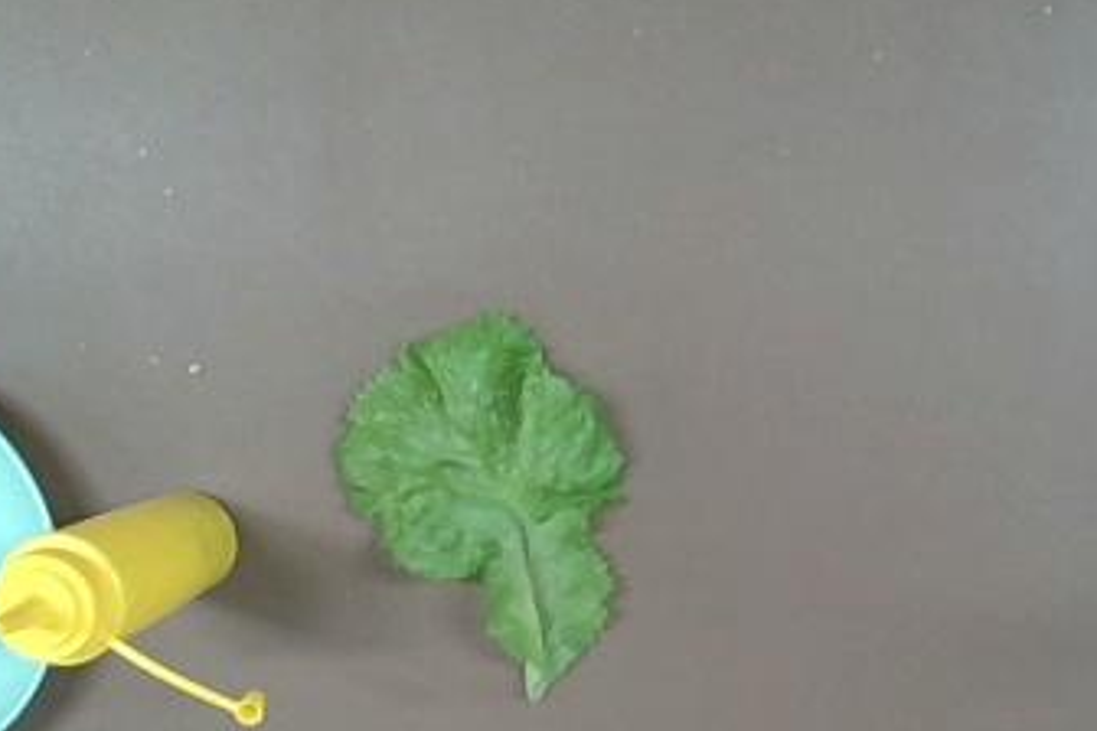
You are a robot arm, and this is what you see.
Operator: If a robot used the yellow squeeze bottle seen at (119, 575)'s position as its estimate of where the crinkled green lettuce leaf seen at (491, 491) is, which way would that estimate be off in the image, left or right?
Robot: left
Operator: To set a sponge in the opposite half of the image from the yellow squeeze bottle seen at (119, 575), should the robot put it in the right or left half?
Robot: right
